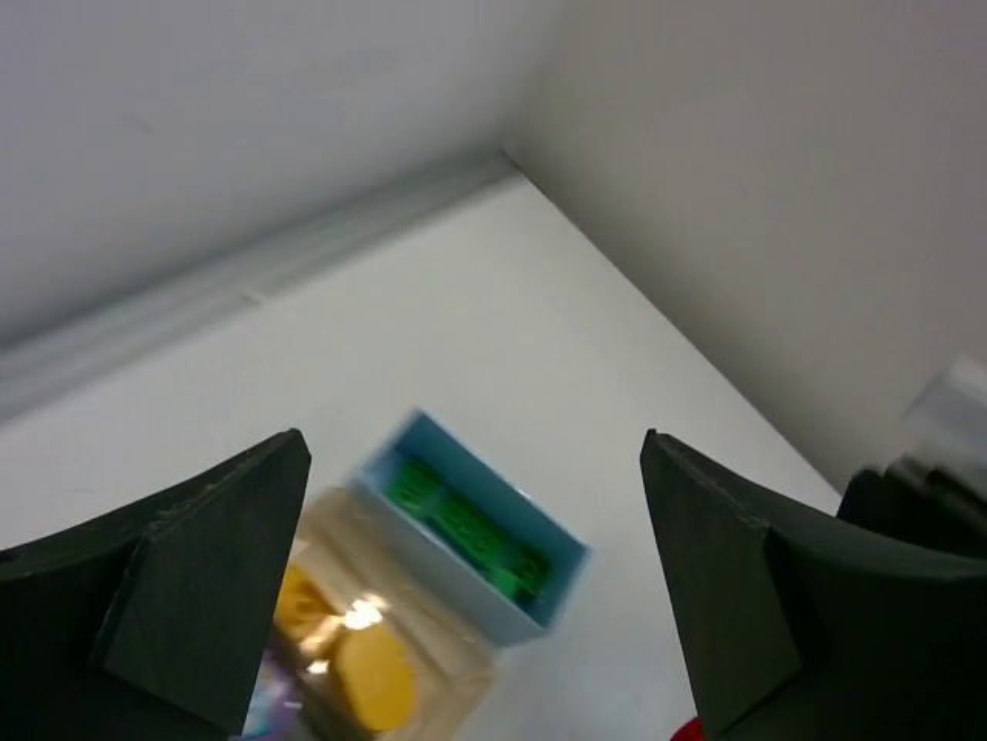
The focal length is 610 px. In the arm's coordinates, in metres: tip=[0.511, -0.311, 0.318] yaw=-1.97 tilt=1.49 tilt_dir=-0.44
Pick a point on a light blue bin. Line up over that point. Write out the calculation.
Light blue bin: at (443, 571)
Where the gripper would land: (300, 648)
Gap right in the picture ≈ 0.084 m
Gap up in the picture ≈ 0.053 m
Picture right, in the arm's axes = (cos(yaw), sin(yaw)) = (cos(-1.97), sin(-1.97)) = (-0.389, -0.921)
Picture up, in the arm's axes = (-sin(yaw), cos(yaw)) = (0.921, -0.389)
Move = gap right × picture right + gap up × picture up = 0.084 × (-0.389, -0.921) + 0.053 × (0.921, -0.389) = (0.016, -0.098) m
New position = tip + move = (0.511, -0.311) + (0.016, -0.098) = (0.527, -0.409) m
Distance to move = √(0.016² + (-0.098)²) = 0.099 m
Already lined up (within 0.02 m)? 0.099 ≥ 0.02, so no
